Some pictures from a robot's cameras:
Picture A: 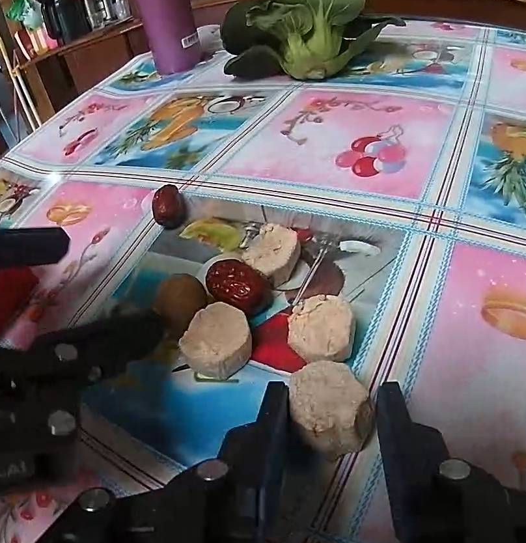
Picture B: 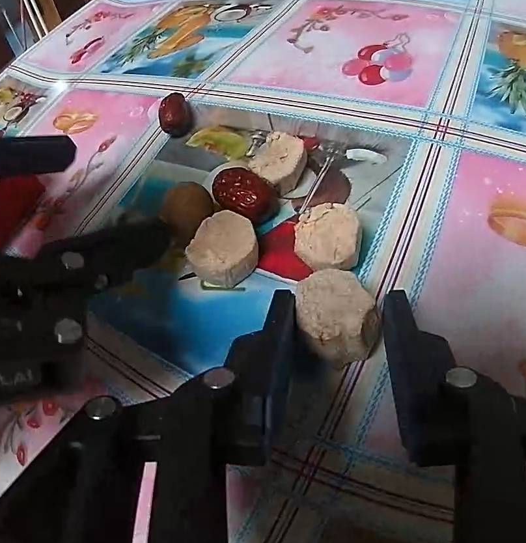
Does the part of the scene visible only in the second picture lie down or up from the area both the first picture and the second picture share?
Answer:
down
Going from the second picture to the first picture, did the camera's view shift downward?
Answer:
no
